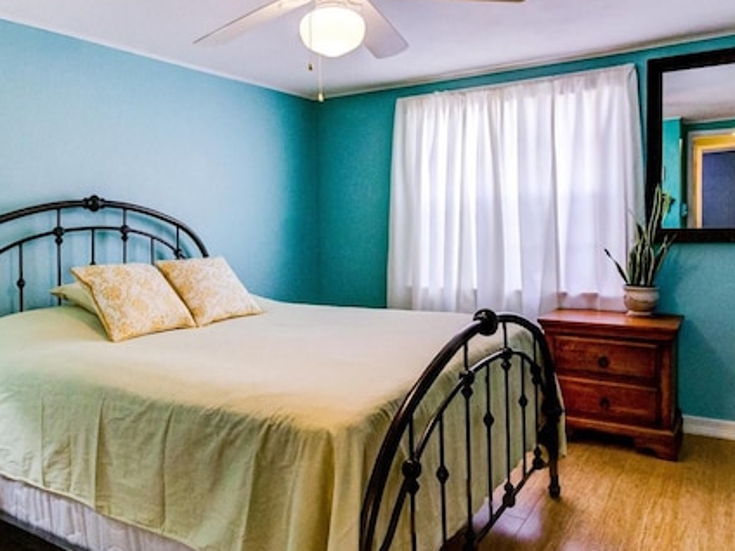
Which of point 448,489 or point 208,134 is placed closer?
point 448,489

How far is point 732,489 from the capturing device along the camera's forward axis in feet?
9.50

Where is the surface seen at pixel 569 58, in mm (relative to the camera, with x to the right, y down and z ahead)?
(1311, -1414, 3763)

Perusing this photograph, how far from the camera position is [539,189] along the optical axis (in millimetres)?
3964

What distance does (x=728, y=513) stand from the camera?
2.67 metres

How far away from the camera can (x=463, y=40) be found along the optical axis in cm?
339

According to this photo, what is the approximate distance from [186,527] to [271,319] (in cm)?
150

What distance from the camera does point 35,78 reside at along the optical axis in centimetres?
301

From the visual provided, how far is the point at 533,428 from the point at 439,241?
6.34 ft

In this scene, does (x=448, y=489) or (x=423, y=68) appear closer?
(x=448, y=489)

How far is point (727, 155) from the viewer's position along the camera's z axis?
3408 mm

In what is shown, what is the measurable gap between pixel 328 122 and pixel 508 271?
1977mm

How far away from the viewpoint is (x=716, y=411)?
11.7ft

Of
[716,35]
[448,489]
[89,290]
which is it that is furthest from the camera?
[716,35]

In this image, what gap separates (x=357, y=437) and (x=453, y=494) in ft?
2.05

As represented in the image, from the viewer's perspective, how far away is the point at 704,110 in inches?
136

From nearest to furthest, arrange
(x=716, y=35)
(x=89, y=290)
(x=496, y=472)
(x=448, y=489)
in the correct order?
(x=448, y=489), (x=496, y=472), (x=89, y=290), (x=716, y=35)

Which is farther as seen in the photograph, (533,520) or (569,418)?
(569,418)

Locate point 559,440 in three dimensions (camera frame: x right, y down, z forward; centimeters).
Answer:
(90, 77, 282)

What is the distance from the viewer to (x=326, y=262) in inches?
198

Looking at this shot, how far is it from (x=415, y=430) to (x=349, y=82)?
3288 millimetres

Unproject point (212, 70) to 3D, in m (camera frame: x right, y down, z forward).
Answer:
(-1.05, -1.39, 3.93)

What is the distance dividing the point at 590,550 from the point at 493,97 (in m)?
2.85
